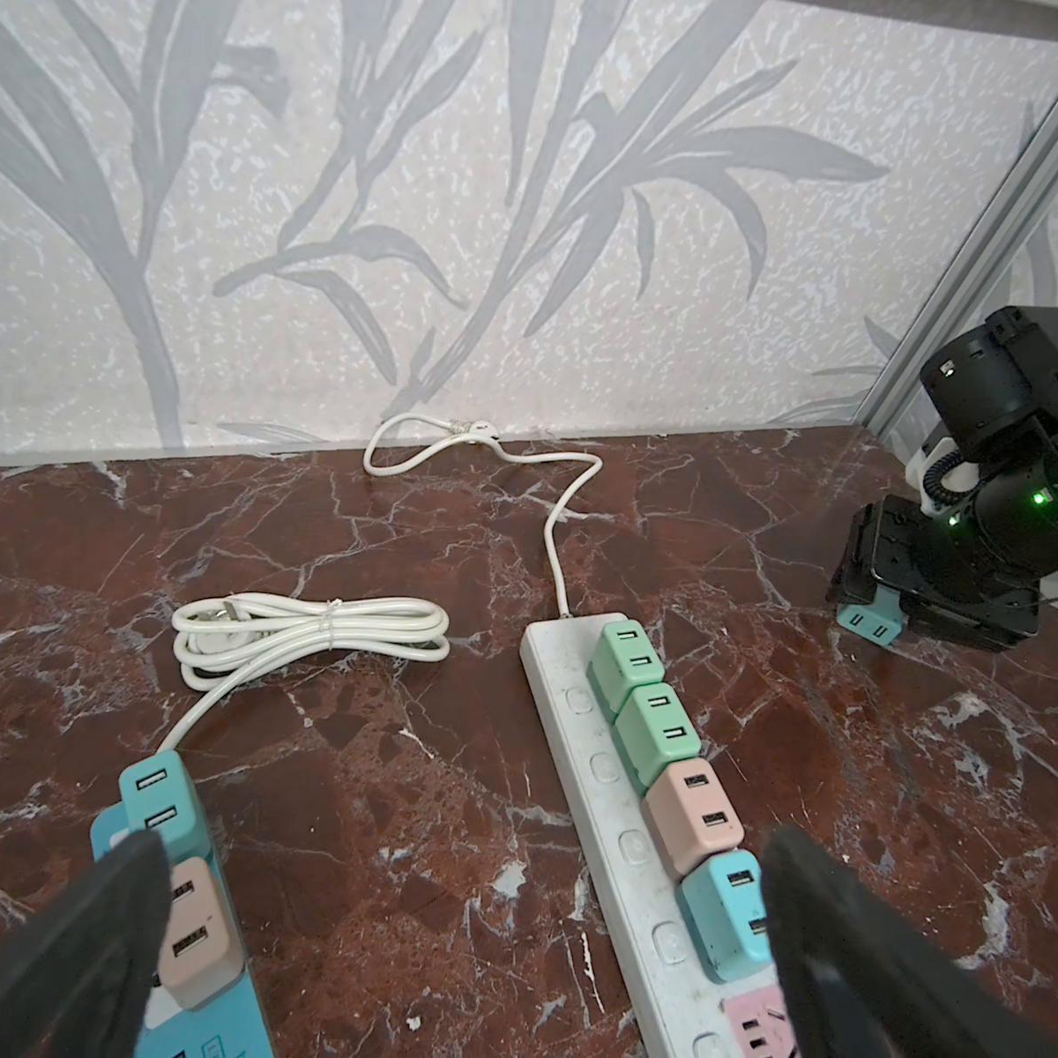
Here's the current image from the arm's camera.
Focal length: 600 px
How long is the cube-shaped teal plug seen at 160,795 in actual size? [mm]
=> 46 mm
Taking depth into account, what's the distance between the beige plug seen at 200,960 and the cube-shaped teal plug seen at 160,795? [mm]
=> 67 mm
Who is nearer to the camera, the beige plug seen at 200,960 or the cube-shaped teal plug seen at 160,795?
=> The beige plug
